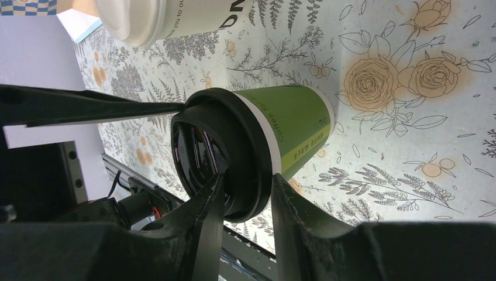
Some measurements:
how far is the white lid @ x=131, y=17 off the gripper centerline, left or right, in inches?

I'd say 3.0 inches left.

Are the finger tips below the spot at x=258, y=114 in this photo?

Yes.

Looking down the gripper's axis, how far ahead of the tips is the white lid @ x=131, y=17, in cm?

Roughly 8.7 centimetres.

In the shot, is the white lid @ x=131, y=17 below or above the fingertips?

In the shot, the white lid @ x=131, y=17 is above the fingertips.

